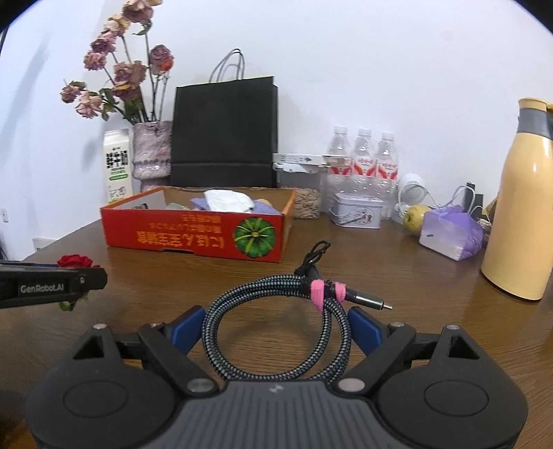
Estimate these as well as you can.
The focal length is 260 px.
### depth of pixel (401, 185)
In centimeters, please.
57.8

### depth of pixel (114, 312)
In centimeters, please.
23.3

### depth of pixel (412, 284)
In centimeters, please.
31.6

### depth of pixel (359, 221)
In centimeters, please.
53.9

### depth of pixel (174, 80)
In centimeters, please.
58.3

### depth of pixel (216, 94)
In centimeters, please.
50.0

